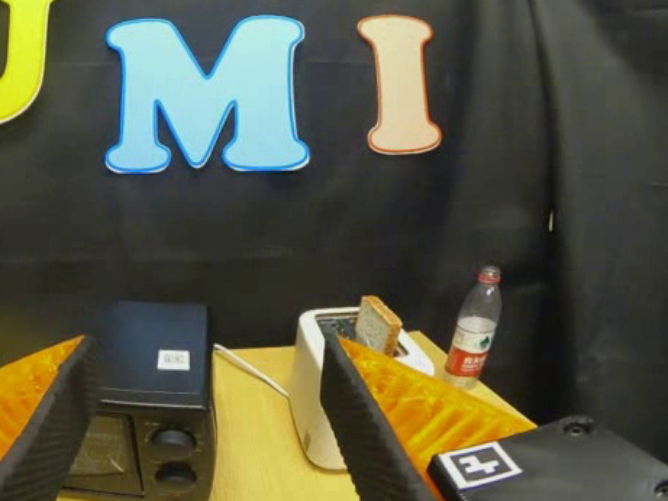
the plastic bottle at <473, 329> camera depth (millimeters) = 681
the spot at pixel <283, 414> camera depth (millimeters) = 644
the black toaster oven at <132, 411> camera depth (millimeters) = 340
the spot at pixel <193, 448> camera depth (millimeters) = 362
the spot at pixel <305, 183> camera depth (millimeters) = 877
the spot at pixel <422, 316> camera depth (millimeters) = 1037
